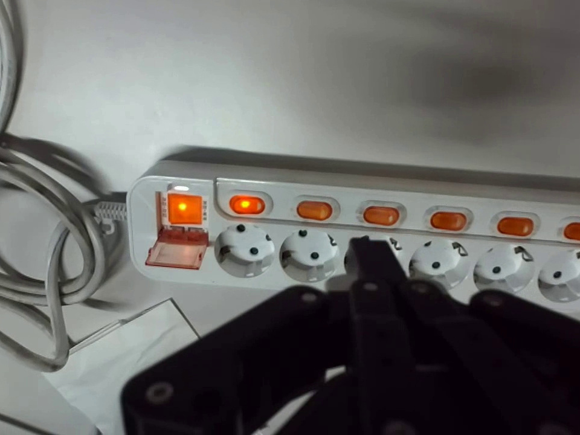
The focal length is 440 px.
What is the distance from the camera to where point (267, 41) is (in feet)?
0.896

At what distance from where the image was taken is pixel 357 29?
26.9 cm

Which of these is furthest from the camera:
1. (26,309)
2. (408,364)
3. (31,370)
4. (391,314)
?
(31,370)

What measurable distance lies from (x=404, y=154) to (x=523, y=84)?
8.3 centimetres

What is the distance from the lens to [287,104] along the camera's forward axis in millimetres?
287

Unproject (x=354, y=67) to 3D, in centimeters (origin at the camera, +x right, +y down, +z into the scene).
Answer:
(4.1, -9.4, 27.8)

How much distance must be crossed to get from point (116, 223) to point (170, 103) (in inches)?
3.82

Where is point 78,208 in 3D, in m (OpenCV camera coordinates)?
(-0.141, -0.006, 0.295)

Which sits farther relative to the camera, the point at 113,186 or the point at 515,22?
the point at 113,186

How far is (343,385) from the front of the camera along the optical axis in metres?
0.091

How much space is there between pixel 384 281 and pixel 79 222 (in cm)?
23.4

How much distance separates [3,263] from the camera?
0.339m

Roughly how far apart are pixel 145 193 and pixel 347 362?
7.45 inches

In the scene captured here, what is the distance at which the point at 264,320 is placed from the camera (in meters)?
0.109

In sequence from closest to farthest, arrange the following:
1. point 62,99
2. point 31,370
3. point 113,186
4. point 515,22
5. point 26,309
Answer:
point 515,22 → point 62,99 → point 113,186 → point 26,309 → point 31,370

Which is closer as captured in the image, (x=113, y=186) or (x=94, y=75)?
(x=94, y=75)

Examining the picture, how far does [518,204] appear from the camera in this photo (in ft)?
0.888

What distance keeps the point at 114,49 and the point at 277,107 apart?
0.107 meters

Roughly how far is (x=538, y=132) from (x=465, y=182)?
0.179 ft

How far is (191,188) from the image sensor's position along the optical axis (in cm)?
27.4

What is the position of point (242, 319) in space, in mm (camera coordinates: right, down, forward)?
(-12, 25, 110)

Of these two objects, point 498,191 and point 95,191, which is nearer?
point 498,191

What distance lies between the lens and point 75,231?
0.294 metres
